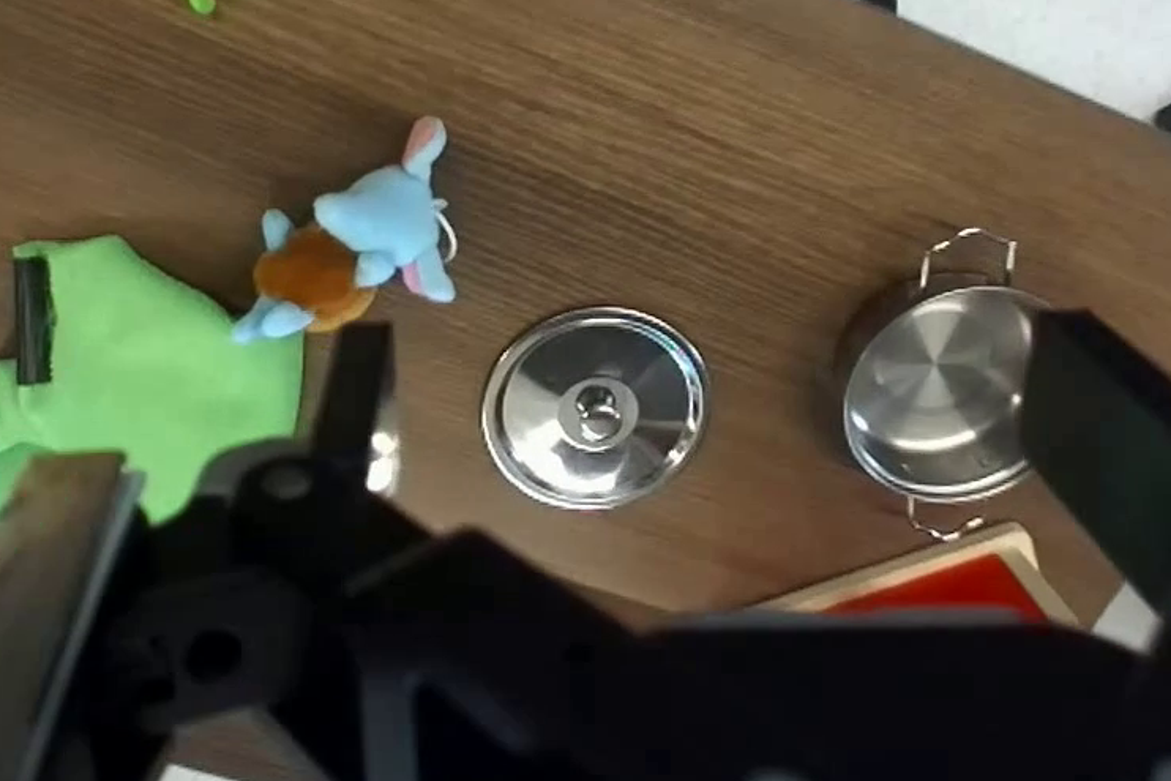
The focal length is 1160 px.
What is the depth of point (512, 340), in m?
0.488
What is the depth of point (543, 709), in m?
0.082
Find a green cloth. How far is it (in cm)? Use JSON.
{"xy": [158, 392], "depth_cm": 45.6}
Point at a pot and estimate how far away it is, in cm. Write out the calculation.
Position in the image: (936, 340)
Endpoints: (862, 468), (1044, 305)
Span in the image = √((1044 - 862)² + (468 - 305)²) = 244 px
True span ≈ 10.1 cm
Distance from the camera = focal length × true span / span in the image = 1160 × 10.1 / 244 = 48.0 cm
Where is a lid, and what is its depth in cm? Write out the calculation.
Position in the image: (600, 379)
Endpoints: (482, 408), (703, 408)
Span in the image = 703 - 482 = 221 px
True span ≈ 9.5 cm
Distance from the camera = focal length × true span / span in the image = 1160 × 9.5 / 221 = 49.9 cm
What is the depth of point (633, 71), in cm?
46.0
